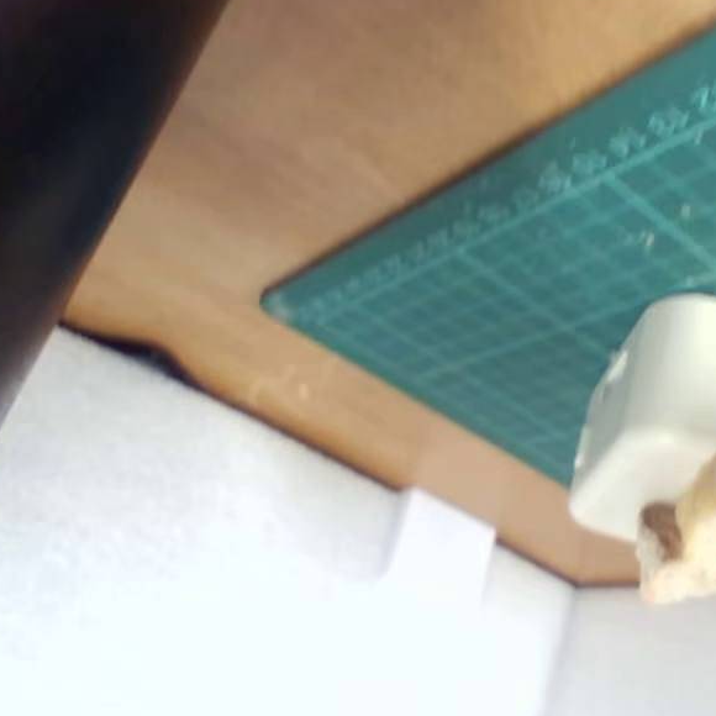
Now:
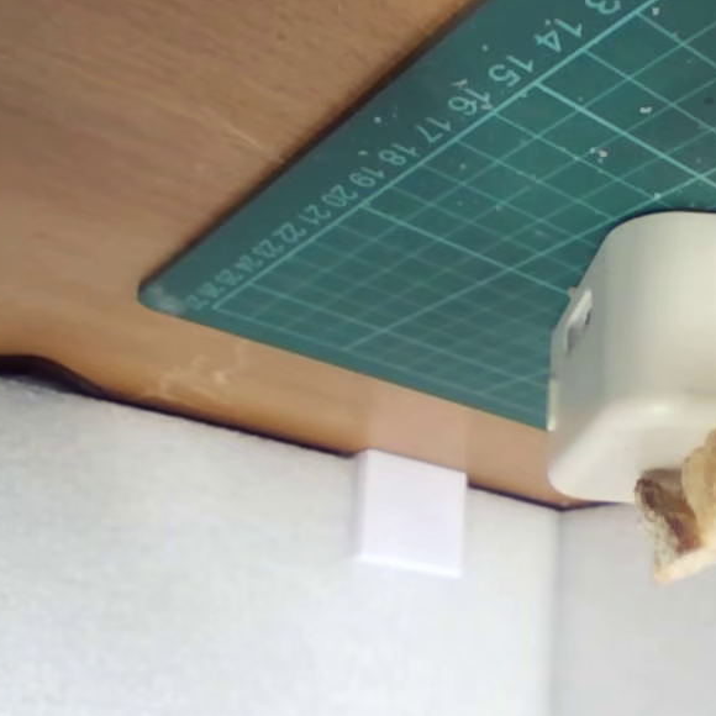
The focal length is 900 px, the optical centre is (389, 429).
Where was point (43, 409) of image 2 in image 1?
[151, 388]
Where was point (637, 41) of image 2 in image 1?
[686, 156]
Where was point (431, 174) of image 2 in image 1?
[516, 235]
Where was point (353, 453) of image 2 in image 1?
[400, 488]
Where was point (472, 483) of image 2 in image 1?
[500, 539]
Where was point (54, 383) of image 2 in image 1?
[166, 369]
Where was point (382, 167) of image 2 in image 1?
[480, 222]
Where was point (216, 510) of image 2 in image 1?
[274, 507]
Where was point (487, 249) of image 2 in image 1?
[550, 305]
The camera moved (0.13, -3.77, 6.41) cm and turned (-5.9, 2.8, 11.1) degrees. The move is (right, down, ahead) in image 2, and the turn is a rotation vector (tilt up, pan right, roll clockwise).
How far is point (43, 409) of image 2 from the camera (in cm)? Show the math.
Match in image 1: (151, 388)
Lens distortion: small
With the camera's turn undone = (151, 388) rotated by (5.9, -2.8, -11.1) degrees = (89, 346)
Shift in y = 346 − 409 = -63 px
Pixels from centre = 346 − 429 = -83 px
Depth = (focal length × move down − pixels from centre × move ahead) ÷ shift = (900 × (-3.77) − (-83) × 6.41) ÷ (-63) = (-3393 − (-532.03)) ÷ (-63) = -2860.97 ÷ (-63) = 45.4 cm
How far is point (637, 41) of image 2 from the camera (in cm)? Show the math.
Match in image 1: (686, 156)
Lens distortion: small
With the camera's turn undone = (686, 156) rotated by (5.9, -2.8, -11.1) degrees = (581, 6)
Shift in x = 581 − 637 = -56 px
Pixels from centre = 581 − 389 = 192 px
Depth = (focal length × move right − pixels from centre × move ahead) ÷ shift = (900 × 0.13 − 192 × 6.41) ÷ (-56) = (117 − 1230.72) ÷ (-56) = -1113.72 ÷ (-56) = 19.9 cm
